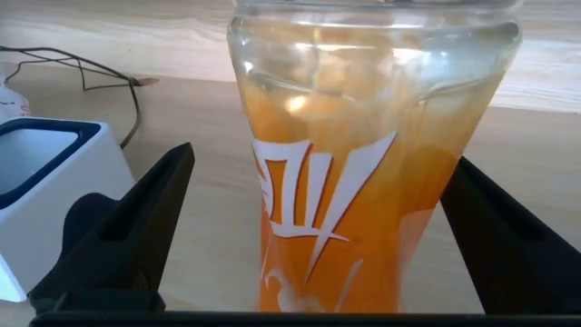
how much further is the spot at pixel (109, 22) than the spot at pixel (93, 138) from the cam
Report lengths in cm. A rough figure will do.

32

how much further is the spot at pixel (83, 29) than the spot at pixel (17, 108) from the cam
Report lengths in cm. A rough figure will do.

25

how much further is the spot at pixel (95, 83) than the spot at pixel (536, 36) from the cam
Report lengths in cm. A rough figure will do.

19

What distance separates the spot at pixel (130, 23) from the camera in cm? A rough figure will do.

53

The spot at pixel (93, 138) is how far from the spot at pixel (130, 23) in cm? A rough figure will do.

41

